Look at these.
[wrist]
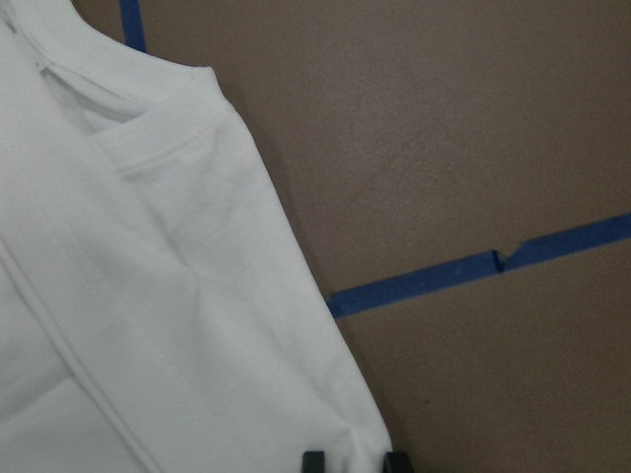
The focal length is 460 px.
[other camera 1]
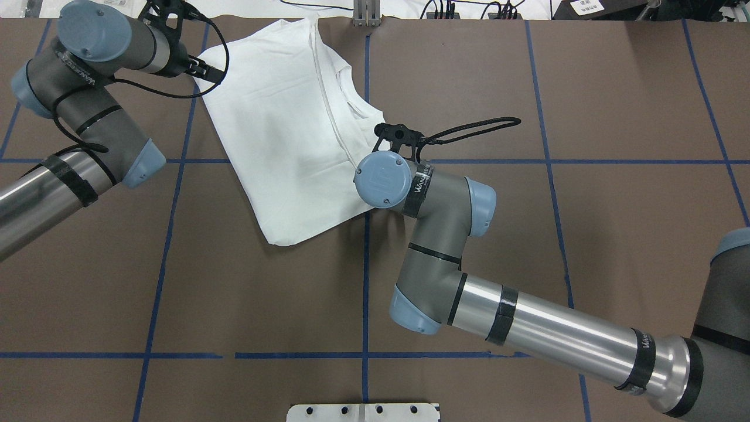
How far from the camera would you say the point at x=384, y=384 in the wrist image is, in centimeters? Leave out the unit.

16.8

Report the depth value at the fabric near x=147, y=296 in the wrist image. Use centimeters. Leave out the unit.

17.5

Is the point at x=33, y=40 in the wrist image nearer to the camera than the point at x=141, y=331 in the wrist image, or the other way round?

point at x=141, y=331 in the wrist image

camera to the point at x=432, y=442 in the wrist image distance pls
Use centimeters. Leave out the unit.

16.1

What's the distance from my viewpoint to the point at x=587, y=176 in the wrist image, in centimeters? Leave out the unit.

19.3

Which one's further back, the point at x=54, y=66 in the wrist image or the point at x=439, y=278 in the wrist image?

point at x=54, y=66 in the wrist image

